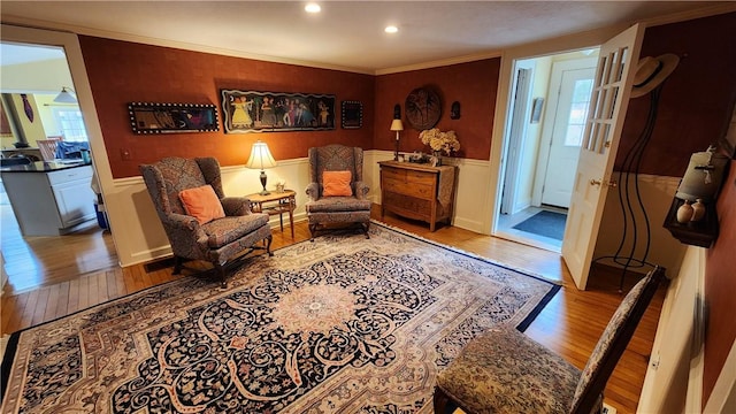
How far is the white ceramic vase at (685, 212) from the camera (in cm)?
149.3
